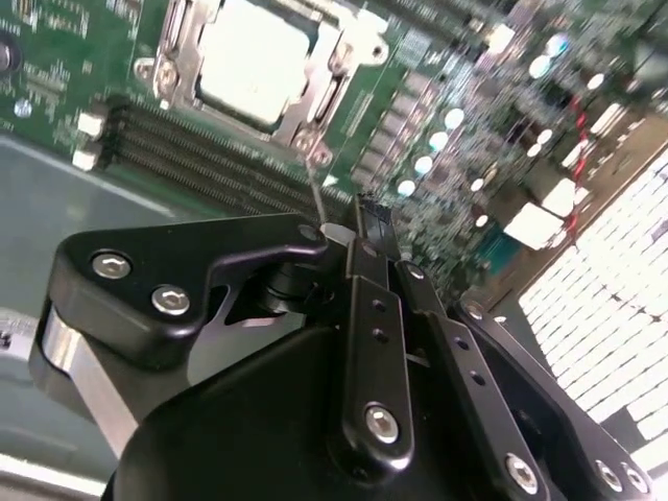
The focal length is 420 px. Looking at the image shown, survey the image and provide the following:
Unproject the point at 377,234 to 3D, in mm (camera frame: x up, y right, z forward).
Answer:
(4, 16, 144)

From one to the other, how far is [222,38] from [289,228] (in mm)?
112

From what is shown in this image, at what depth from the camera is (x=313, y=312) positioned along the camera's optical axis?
0.114 m

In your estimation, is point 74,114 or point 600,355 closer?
point 600,355

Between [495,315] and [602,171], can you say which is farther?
[495,315]

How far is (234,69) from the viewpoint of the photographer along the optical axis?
184 mm

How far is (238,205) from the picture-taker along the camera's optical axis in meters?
0.229

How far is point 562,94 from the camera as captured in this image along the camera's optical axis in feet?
0.614

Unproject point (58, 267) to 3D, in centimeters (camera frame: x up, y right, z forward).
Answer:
(-0.4, -4.7, 7.0)

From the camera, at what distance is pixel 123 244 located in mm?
80

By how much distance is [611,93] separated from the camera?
0.597ft

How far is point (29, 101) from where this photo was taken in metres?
0.205

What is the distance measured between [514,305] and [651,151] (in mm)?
89

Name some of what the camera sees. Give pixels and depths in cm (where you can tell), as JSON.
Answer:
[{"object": "thin silver wire", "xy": [315, 183]}, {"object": "cpu", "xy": [256, 57], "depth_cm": 18.0}]

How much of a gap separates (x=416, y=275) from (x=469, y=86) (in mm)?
109

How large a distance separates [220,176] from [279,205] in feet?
0.112

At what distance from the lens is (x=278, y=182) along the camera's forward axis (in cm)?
22.0

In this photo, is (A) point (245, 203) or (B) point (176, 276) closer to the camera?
(B) point (176, 276)
